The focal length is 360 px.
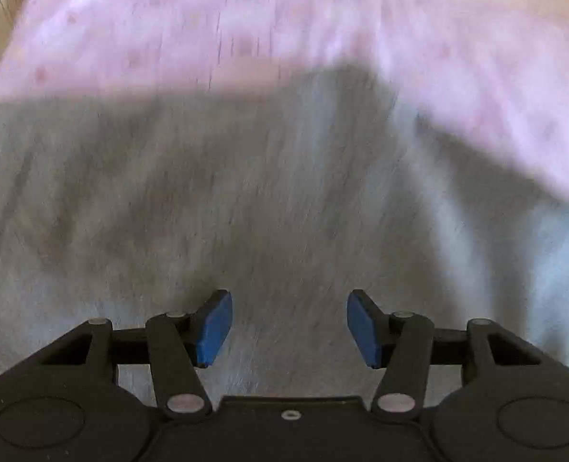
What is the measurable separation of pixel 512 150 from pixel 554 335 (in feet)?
0.419

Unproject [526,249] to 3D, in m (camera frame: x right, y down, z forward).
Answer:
(0.135, 0.012, 0.168)

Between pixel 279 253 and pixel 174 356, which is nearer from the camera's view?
pixel 174 356

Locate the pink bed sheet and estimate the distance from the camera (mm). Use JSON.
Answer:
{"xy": [194, 9], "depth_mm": 238}

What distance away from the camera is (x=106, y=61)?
215 mm

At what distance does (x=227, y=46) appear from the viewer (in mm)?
223

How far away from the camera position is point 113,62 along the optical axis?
214 mm

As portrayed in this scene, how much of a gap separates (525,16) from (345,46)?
0.888ft

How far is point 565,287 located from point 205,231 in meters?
0.209

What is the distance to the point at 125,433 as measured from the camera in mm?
52

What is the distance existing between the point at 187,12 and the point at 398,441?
294mm

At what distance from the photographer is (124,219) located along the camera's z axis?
0.168m

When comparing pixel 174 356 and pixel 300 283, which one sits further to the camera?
pixel 300 283

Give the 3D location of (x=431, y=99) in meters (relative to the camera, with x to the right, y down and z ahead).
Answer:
(0.100, -0.089, 0.218)

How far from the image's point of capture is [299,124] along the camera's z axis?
19.4 cm

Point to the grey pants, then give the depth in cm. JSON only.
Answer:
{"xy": [203, 210], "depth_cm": 17.4}

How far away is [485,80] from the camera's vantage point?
234 millimetres

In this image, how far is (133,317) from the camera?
0.492 ft

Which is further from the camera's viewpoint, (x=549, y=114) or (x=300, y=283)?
(x=549, y=114)
